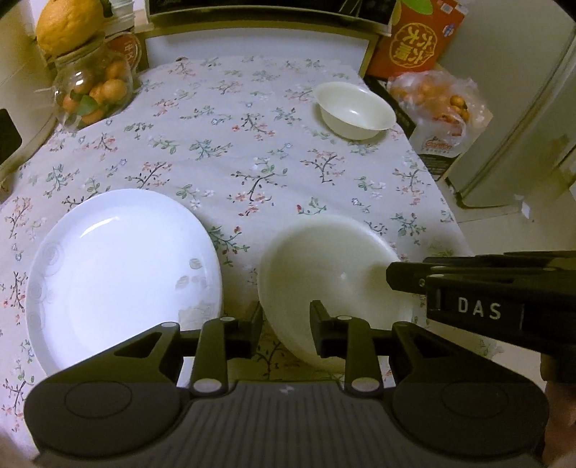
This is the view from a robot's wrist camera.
The image puts the spot at column 239, row 112 at a depth of 31.0 cm.
From where the picture was taken, the bench at column 252, row 151 is about 28.0 cm away.
Relative to the camera, the spot at column 90, row 135 is deeper than the spot at column 85, row 296 by 9.1 cm.
From the viewpoint of this photo, the spot at column 486, row 329 is 6.4 cm away.
The distance between the lens and the spot at column 73, row 135 is 24.7 cm.
